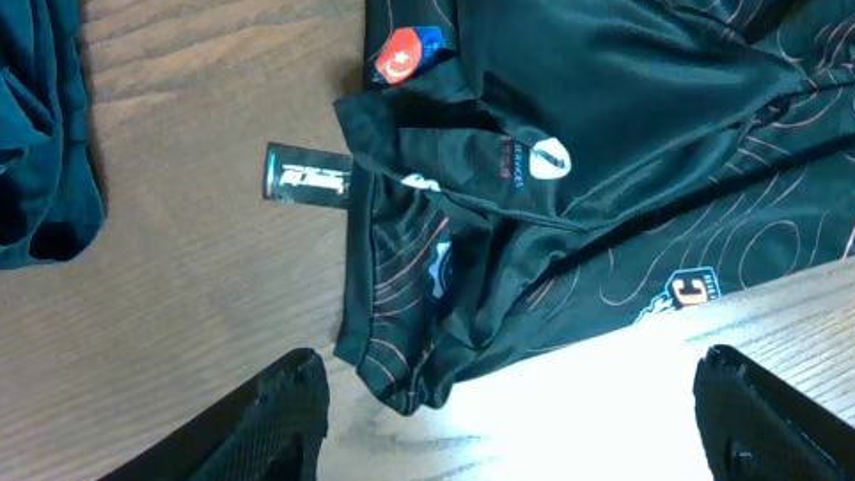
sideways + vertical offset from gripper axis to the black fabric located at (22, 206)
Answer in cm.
Shift 23.6 centimeters left and 6.3 centimeters down.
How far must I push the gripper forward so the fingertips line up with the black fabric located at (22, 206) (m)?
0.167 meters more.
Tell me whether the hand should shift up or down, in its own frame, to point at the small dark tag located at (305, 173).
You'd move down.
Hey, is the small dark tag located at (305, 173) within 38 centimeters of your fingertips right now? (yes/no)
Yes.
